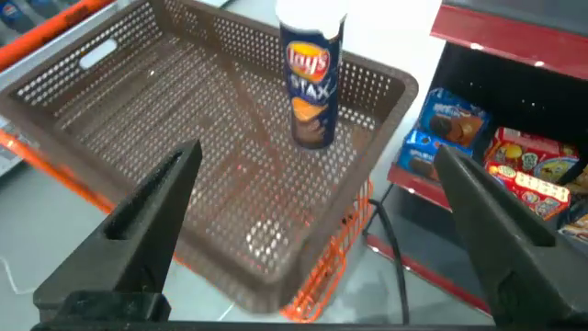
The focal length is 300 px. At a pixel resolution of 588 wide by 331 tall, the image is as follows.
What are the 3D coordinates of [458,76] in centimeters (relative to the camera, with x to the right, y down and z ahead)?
(38.4, -21.6, 69.3)

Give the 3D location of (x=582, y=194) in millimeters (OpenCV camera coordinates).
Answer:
(600, 52, 618)

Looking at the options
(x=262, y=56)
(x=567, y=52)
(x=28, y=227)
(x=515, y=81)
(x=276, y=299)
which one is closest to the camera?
(x=276, y=299)

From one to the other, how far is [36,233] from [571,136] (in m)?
1.801

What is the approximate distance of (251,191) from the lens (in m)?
0.409

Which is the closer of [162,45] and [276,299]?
[276,299]

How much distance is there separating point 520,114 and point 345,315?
2.514 feet

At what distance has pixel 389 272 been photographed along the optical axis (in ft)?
3.422

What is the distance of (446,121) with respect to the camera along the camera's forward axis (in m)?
0.717

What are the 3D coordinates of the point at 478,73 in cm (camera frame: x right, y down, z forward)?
(40.9, -21.4, 66.0)

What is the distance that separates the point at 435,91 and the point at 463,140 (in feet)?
0.440

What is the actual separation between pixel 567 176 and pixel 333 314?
29.26 inches

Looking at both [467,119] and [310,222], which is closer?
[310,222]

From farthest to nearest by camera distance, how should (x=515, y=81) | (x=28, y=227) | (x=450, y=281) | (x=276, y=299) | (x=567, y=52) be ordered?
(x=28, y=227) → (x=450, y=281) → (x=515, y=81) → (x=567, y=52) → (x=276, y=299)

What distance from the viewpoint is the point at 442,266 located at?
101.0 cm

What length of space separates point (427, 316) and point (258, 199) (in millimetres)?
863

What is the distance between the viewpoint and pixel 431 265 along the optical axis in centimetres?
101.5

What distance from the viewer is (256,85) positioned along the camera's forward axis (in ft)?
1.662

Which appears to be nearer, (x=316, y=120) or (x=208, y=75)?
(x=316, y=120)

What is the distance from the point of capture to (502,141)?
648 mm

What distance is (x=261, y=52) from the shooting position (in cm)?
50.6

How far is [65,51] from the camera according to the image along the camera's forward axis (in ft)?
1.593

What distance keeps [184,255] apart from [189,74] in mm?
350
